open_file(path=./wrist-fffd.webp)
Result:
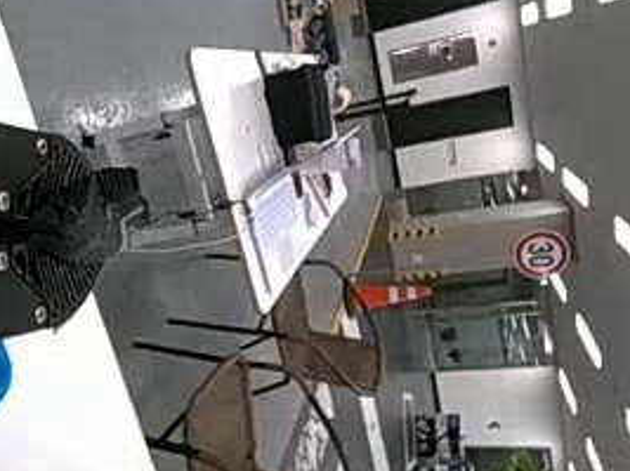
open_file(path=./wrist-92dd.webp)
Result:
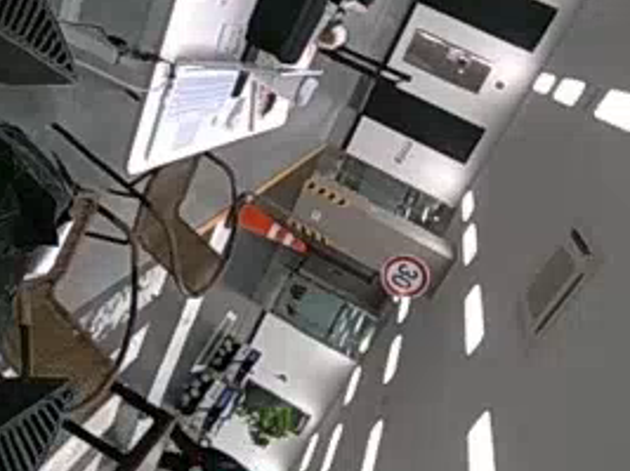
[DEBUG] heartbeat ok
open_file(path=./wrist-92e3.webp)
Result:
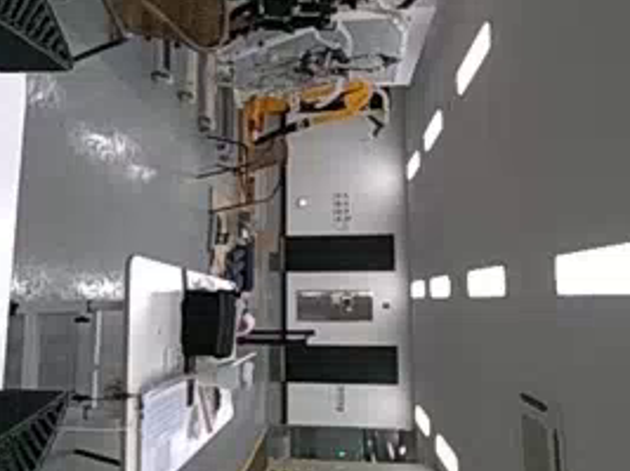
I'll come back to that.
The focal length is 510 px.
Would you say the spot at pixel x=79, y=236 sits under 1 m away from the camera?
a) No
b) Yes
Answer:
a
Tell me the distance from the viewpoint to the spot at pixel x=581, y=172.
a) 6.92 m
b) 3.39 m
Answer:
b
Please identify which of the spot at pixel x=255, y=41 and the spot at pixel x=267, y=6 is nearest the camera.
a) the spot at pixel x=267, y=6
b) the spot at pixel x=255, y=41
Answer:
a
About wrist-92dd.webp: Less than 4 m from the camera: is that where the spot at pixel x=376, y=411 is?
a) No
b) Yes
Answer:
a
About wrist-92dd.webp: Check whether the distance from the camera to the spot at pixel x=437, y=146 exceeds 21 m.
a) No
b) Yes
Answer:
a
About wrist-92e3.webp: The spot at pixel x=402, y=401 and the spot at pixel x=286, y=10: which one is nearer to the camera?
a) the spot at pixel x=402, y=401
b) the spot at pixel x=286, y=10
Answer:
b
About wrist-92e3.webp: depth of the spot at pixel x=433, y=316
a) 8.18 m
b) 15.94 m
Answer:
a
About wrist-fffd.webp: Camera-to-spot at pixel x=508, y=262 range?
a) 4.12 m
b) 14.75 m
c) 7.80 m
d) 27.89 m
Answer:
c
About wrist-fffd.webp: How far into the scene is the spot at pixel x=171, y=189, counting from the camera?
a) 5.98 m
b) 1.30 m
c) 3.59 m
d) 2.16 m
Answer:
d
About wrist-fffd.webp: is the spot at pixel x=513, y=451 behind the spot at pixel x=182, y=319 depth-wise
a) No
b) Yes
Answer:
b
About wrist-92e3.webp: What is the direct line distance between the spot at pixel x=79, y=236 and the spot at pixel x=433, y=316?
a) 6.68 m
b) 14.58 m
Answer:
a
